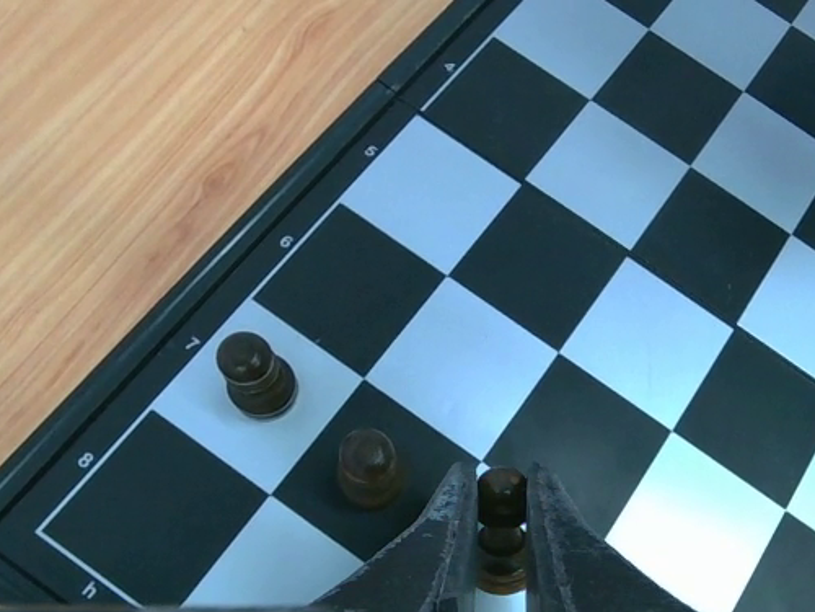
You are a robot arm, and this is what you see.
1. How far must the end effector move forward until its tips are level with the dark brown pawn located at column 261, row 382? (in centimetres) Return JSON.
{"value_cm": 1.6}
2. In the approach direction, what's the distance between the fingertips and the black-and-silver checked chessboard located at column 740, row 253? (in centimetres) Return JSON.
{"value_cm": 7.8}
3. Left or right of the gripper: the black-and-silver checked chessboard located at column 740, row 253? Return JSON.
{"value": "right"}
